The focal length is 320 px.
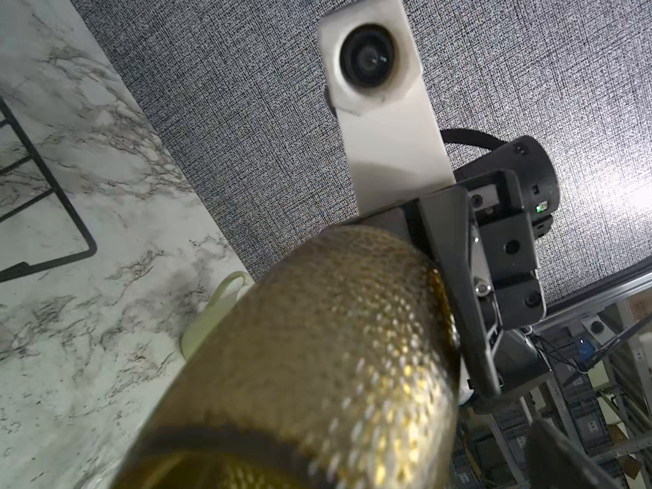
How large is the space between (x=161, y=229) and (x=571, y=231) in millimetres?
744

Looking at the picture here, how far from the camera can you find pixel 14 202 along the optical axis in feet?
1.202

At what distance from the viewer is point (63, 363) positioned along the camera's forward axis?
1.084 feet

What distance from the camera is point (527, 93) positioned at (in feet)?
1.799

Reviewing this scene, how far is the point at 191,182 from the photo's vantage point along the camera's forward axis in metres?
0.711

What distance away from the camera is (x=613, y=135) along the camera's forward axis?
53.8 centimetres

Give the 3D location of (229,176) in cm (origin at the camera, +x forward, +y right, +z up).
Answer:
(69.4, -18.7, 12.7)

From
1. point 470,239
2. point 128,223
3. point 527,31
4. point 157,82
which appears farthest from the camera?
point 157,82

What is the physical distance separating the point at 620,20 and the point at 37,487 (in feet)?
3.003

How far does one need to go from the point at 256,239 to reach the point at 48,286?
0.393m

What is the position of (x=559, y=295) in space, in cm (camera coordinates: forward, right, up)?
(63.7, 51.1, -10.5)

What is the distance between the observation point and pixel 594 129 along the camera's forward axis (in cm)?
54.1

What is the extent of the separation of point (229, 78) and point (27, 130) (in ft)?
1.051

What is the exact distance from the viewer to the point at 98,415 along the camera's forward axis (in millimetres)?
331

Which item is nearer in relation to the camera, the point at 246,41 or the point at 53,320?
the point at 53,320

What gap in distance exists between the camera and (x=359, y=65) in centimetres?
12.0

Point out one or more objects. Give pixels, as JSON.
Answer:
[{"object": "tumbler", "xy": [320, 360]}]

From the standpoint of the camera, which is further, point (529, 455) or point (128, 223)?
point (128, 223)
